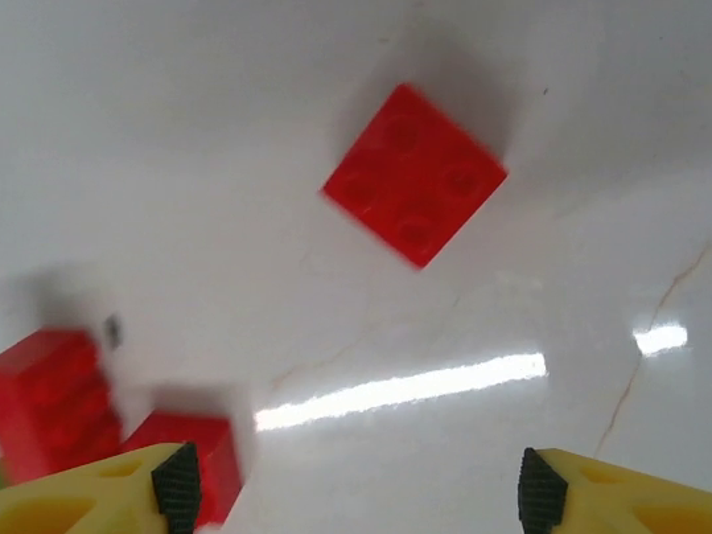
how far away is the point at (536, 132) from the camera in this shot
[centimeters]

It's roughly 12.9 cm from the lens.

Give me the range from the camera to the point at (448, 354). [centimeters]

That's 15.5 cm.

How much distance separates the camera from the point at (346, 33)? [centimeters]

Close to 12.9 cm.

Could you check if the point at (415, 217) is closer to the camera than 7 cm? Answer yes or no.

no

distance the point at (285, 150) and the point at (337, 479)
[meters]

Straight line: 0.113 m.

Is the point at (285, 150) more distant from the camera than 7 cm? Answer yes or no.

yes

